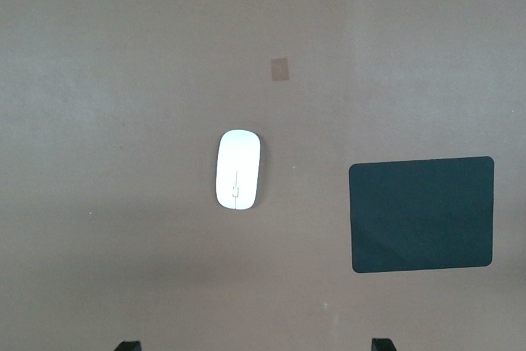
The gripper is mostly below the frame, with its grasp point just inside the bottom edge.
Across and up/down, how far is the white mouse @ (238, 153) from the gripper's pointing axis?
5.2 centimetres left, then 9.4 centimetres up
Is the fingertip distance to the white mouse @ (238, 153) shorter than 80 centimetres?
Yes
